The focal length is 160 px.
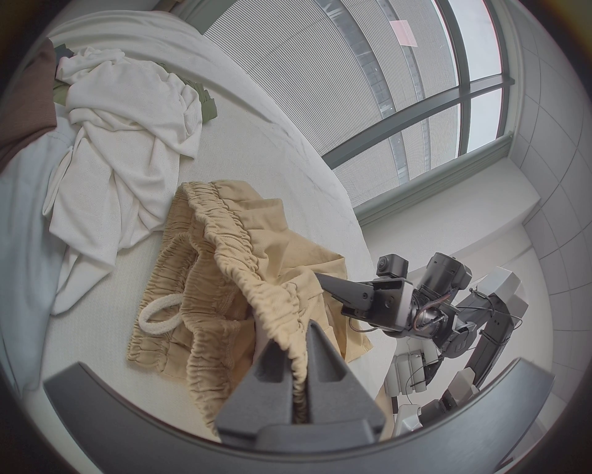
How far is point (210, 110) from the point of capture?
7.98 inches

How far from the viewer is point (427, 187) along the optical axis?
154.2cm

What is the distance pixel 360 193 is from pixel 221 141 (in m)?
1.741

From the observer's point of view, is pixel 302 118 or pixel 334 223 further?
pixel 302 118

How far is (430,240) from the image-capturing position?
1.553 metres

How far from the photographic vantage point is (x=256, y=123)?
1.283 ft

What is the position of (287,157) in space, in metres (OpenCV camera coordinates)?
(-0.026, -0.247, 0.468)

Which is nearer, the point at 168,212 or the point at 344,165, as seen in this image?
the point at 168,212

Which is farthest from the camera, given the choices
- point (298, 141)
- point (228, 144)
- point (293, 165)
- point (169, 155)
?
point (298, 141)

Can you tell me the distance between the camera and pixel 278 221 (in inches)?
5.26

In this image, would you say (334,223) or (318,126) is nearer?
(334,223)

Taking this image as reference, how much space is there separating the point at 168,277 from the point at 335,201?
79.1 cm

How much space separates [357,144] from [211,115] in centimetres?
132.9

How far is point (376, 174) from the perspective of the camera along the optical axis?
1485 millimetres

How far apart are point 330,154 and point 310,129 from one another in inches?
12.07

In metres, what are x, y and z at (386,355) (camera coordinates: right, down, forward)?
(0.413, 0.533, 0.557)

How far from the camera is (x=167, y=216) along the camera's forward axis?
4.92 inches

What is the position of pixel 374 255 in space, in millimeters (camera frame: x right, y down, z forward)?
(1007, 235, 1898)

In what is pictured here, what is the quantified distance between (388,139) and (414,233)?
1165 mm

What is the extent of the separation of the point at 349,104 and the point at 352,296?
139.6 cm

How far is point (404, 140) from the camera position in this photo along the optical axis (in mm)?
1157

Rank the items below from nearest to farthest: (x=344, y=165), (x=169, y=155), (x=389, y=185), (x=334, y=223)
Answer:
1. (x=169, y=155)
2. (x=334, y=223)
3. (x=344, y=165)
4. (x=389, y=185)

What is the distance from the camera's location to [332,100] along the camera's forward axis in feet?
3.067
